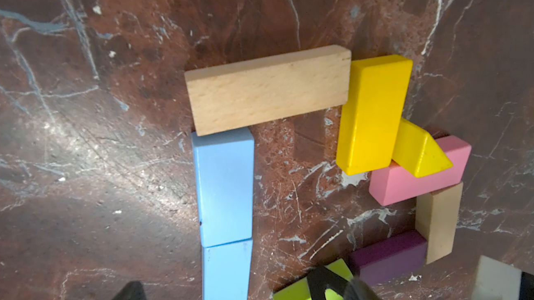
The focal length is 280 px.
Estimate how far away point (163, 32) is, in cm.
11.5
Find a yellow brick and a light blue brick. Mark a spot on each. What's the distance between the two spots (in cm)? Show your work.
Yellow brick: pixel (379, 75), depth ≈ 13.6 cm
Light blue brick: pixel (226, 258), depth ≈ 16.3 cm
Offset in the image plane ≈ 12.2 cm
Depth offset = 16.3 - 13.6 = 2.7 cm
Total distance = √(offset in the image plane² + depth offset²) = √(12.2² + 2.7²) = 12.5 cm
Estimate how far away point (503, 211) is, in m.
0.254
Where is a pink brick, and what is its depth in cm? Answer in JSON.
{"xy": [396, 186], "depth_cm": 17.5}
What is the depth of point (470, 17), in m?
0.152
